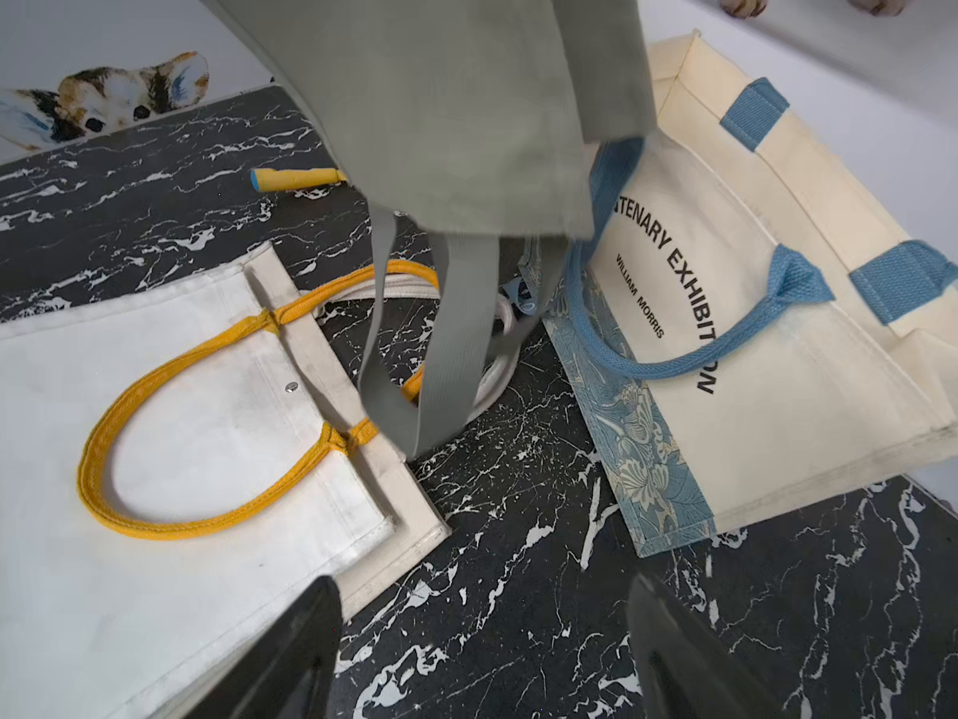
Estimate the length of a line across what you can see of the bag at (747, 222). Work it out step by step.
Actual size ≈ 33.3 cm
Edge pixels: (674, 40), (854, 488)
Apparent size = sqrt((854 - 674)^2 + (488 - 40)^2) = 483 px
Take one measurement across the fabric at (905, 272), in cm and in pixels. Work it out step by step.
Actual size ≈ 3.6 cm
Edge pixels: (892, 248), (923, 304)
Apparent size = sqrt((923 - 892)^2 + (304 - 248)^2) = 64 px
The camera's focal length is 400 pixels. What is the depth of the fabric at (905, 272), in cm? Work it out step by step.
Depth = focal length * actual size / apparent size = 400 * 3.6 / 64 = 22.5 cm
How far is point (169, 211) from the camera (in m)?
0.485
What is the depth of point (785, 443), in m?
0.227
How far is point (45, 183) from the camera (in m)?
0.485
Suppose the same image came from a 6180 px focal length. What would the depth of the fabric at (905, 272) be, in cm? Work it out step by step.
Depth = focal length * actual size / apparent size = 6180 * 3.6 / 64 = 347.6 cm
